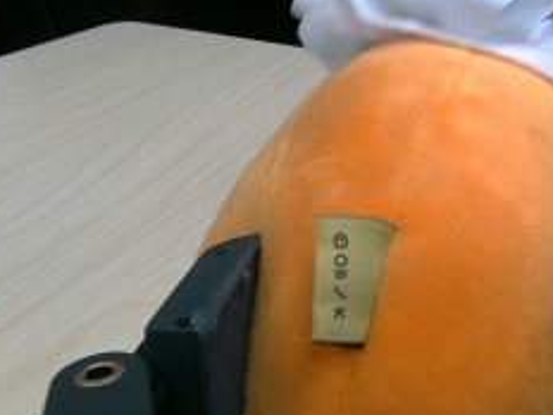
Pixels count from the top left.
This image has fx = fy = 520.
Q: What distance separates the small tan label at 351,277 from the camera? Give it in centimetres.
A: 7.5
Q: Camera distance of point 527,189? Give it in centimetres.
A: 7.8
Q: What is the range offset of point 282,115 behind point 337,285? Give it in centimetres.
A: 30.2
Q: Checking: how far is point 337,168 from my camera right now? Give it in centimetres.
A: 8.5
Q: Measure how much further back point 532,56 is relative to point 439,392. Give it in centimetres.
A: 5.0
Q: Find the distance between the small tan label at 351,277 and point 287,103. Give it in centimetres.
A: 33.2
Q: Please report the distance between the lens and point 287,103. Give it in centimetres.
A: 39.5
